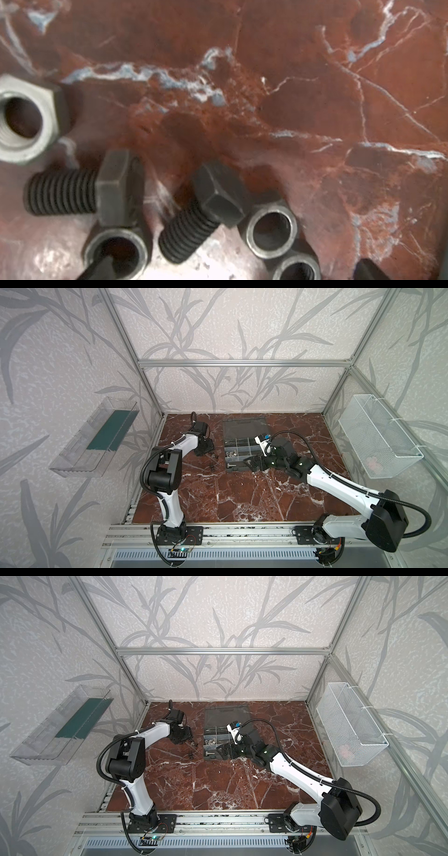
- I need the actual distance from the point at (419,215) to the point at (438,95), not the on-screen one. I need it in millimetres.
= 51
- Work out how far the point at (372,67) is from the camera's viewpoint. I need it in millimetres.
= 122
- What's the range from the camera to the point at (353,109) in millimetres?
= 126
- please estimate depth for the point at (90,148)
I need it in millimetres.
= 114
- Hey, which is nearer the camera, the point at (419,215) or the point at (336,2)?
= point at (336,2)
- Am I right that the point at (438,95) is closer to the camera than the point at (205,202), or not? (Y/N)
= N
